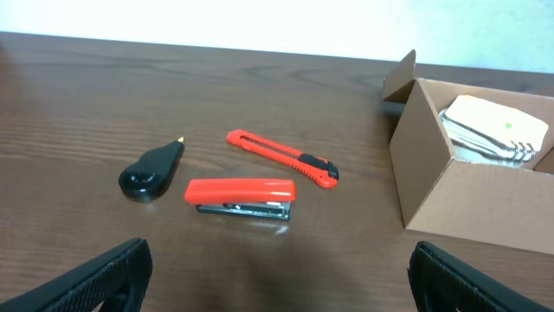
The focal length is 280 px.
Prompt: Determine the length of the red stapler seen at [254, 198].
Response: approx. 99 millimeters

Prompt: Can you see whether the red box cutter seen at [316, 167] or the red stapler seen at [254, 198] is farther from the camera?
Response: the red box cutter

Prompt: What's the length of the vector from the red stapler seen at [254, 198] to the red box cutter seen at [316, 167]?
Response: approx. 95 millimeters

